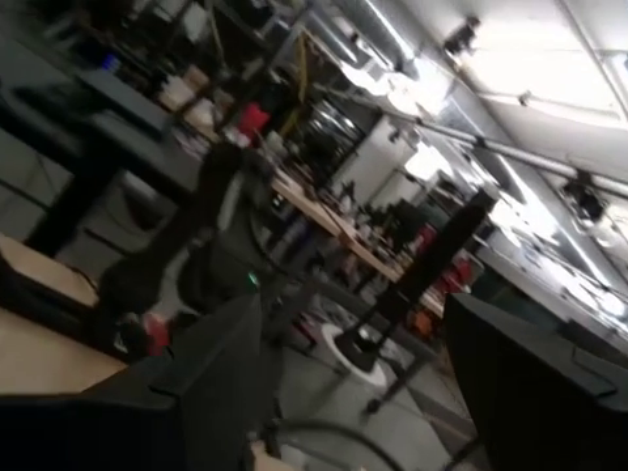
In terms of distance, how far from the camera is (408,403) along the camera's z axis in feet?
13.351

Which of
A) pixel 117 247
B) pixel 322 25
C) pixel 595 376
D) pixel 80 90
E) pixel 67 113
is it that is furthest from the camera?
pixel 322 25

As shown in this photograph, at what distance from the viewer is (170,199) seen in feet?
3.436

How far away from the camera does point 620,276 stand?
5.142 metres

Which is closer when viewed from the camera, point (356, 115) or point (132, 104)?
point (132, 104)

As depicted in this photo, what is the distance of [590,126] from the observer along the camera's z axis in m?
3.974

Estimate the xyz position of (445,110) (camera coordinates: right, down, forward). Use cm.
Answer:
(156.6, -148.6, 507.6)

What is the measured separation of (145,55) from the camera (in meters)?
3.696

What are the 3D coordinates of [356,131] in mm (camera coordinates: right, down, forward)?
(540, -1319, 5425)

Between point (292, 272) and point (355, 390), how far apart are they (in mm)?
1254

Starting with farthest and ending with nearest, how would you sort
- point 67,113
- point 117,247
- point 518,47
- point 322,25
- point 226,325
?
point 322,25
point 518,47
point 117,247
point 67,113
point 226,325

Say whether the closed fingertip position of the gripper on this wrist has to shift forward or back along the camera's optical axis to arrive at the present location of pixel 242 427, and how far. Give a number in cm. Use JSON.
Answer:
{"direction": "back", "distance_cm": 2.0}

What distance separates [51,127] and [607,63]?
380.0cm

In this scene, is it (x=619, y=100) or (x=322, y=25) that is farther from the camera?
(x=322, y=25)

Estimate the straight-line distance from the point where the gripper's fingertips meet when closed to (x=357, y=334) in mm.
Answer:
2015

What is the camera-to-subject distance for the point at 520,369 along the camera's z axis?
0.241ft

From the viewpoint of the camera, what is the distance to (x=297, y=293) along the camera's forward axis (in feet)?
9.395

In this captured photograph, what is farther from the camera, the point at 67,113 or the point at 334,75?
the point at 334,75

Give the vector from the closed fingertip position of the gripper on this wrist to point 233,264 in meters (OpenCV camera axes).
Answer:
(-0.082, 0.007, 0.271)

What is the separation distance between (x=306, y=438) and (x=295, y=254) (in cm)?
115.5

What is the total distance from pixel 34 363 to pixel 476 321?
68.5 cm

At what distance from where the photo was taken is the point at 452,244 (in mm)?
1911

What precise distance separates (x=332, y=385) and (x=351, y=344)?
1.384m

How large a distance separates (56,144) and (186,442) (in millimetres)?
1079

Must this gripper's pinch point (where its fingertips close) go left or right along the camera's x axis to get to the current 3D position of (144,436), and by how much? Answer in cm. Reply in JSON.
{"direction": "left", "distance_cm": 3.0}

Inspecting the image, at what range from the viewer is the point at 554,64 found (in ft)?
12.287

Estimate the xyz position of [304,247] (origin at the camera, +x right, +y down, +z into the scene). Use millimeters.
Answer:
(-67, 86, 2908)
